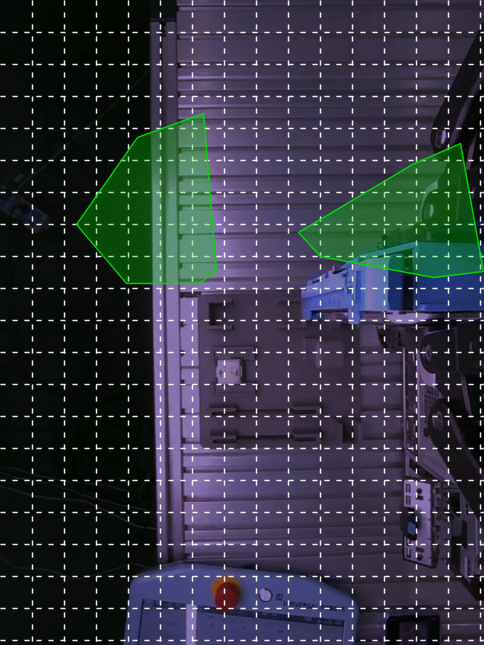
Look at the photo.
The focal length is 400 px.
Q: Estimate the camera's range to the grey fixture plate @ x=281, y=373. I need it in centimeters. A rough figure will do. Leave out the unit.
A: 54
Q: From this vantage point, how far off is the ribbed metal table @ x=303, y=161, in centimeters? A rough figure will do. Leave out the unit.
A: 55
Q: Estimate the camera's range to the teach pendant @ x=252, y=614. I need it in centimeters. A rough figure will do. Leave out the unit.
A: 51
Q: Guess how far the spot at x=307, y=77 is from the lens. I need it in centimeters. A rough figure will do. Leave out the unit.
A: 55
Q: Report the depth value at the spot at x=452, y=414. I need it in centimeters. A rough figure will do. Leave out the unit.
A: 10
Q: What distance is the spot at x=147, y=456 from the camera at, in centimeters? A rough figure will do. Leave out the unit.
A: 139
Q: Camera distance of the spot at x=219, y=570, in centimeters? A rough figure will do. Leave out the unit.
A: 51
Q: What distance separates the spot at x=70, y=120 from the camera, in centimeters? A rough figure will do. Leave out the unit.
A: 137
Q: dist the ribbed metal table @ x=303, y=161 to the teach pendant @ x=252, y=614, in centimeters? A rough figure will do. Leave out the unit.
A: 60
